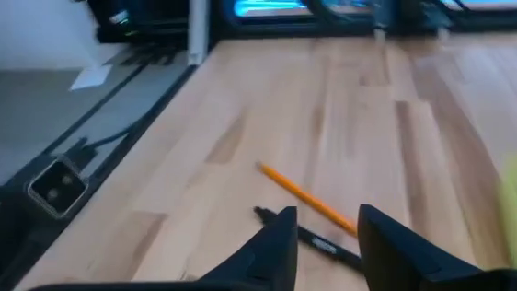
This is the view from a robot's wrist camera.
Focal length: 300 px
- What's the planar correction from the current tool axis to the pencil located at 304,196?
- 0.005 m to the left, 0.067 m down
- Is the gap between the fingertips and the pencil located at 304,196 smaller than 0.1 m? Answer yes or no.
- no
